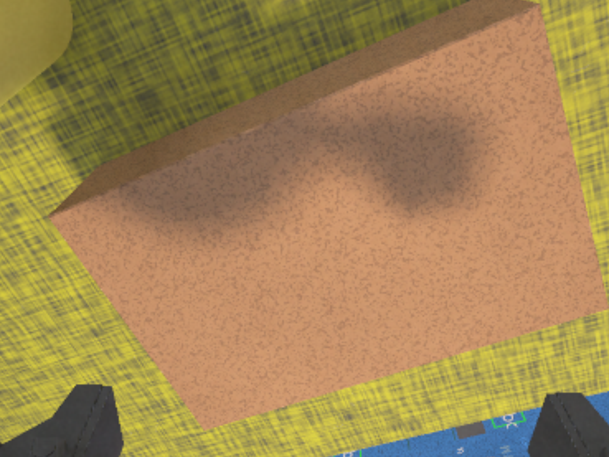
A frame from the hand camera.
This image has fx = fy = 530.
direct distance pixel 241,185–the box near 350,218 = 0.043 m
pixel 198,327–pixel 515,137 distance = 0.146 m
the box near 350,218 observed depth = 0.200 m
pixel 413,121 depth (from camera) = 0.182 m
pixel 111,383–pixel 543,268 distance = 0.249 m
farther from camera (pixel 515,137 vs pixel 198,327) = pixel 198,327
